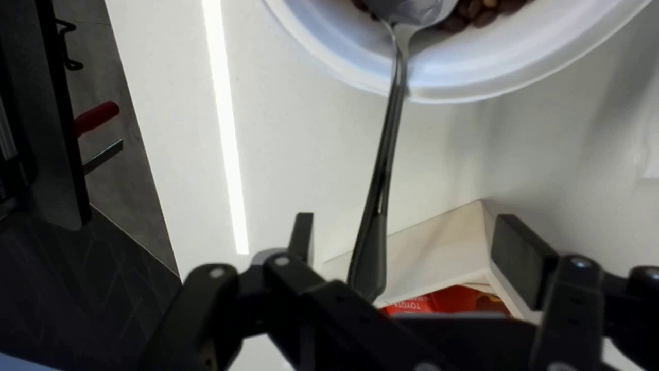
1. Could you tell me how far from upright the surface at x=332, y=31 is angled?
31°
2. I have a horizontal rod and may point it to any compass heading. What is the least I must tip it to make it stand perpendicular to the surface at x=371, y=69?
48°
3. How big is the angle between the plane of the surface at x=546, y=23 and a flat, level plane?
45°
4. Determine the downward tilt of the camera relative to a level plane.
54°
